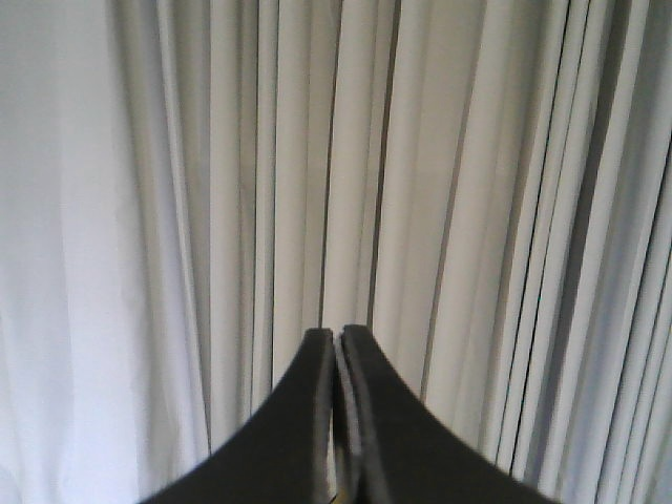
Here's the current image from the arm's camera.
What's the distance between the point at 207,296 and the point at 84,126, in cm? 41.3
What is the Euclidean distance between the point at 587,65 and the point at 264,39, in cm? 58.1
Which of the point at 207,296 and the point at 587,65 is at the greater distance from the camera? point at 207,296
Camera-to-point at 639,242 range, in cm? 101.7
Could you estimate how much farther the point at 435,351 is from the camera than the point at 84,126, in cm? 18.6
